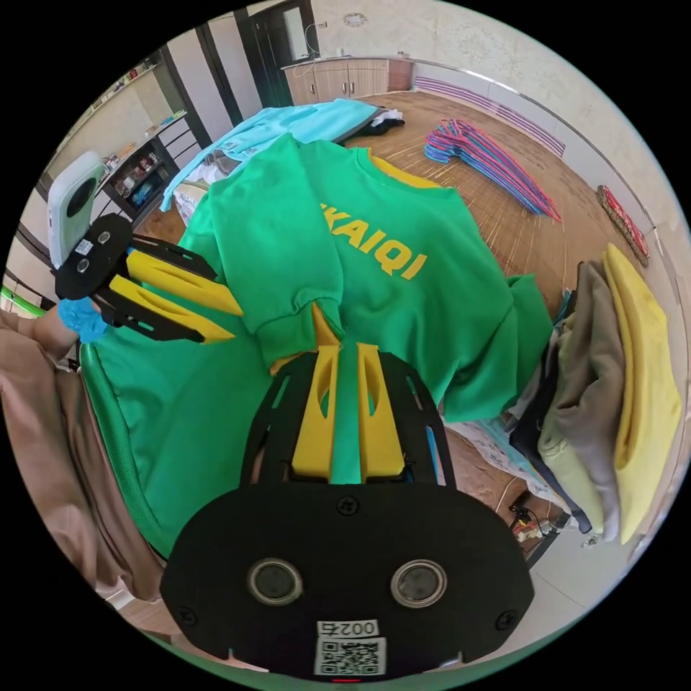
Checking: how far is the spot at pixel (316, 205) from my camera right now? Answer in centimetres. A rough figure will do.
29 cm
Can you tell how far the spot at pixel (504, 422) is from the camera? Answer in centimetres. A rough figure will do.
23 cm
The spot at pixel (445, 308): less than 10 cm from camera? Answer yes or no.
no
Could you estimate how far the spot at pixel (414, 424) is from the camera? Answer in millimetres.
72 mm
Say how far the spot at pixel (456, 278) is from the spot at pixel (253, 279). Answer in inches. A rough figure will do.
10 in
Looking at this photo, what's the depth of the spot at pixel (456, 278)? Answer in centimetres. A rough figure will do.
20 cm
